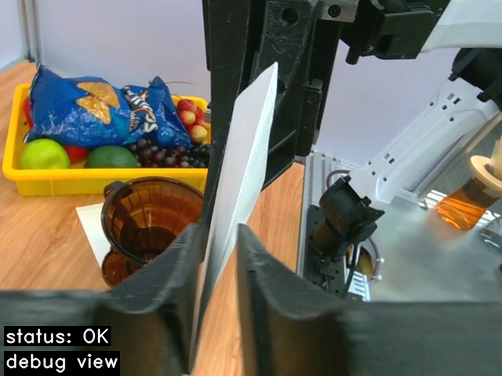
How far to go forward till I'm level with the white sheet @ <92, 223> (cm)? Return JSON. {"value_cm": 21.0}
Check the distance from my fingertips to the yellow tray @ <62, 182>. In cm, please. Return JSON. {"value_cm": 44.3}
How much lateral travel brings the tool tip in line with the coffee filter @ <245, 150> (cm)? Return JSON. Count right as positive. {"right_cm": 1.1}
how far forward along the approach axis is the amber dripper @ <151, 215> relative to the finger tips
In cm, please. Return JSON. {"value_cm": 11.9}
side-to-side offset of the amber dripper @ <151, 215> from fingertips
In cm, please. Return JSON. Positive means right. {"right_cm": -6.9}
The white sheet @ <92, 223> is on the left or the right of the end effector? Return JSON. {"value": "left"}
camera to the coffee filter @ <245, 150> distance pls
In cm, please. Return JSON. {"value_cm": 13.0}
